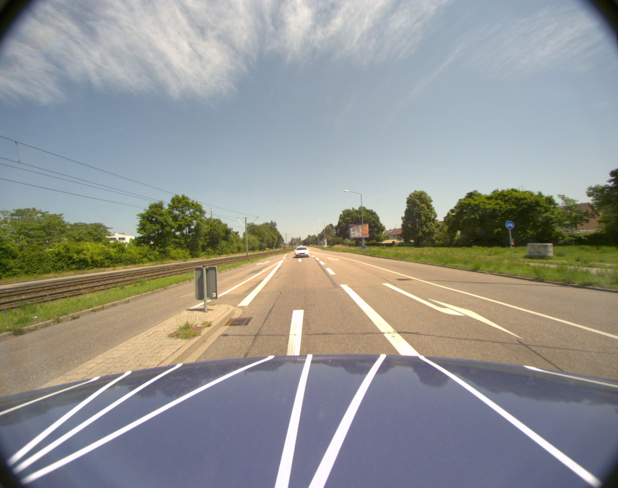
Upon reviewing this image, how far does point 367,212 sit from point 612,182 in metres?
53.3

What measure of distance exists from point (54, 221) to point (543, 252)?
3725 inches

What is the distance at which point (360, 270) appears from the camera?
13607 mm

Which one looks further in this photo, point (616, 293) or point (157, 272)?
point (157, 272)

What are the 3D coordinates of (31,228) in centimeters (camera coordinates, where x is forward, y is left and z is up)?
(5313, 6819, 442)

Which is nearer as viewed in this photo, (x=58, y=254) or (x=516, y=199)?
(x=58, y=254)

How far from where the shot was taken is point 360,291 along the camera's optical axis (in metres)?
7.59

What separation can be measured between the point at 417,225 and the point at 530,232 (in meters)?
23.1

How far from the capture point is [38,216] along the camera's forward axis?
6155 cm

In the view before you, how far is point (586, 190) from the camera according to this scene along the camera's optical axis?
27.1 meters

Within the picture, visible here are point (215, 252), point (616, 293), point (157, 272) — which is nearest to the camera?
point (616, 293)

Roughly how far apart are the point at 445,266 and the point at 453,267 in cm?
62

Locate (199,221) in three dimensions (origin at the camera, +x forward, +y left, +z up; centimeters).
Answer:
(3832, 1960, 446)

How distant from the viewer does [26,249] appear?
17379 millimetres

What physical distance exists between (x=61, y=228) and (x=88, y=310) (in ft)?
253

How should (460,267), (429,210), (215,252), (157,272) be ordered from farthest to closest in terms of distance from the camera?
1. (429,210)
2. (215,252)
3. (157,272)
4. (460,267)

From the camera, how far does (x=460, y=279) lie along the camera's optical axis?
9.70 meters

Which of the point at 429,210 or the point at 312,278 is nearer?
the point at 312,278

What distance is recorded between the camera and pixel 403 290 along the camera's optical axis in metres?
7.57

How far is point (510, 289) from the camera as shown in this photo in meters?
7.36

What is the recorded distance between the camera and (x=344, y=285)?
29.1 ft

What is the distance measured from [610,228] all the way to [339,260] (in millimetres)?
40012

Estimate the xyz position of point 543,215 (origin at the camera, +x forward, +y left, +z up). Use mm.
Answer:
(32451, -34926, 4691)
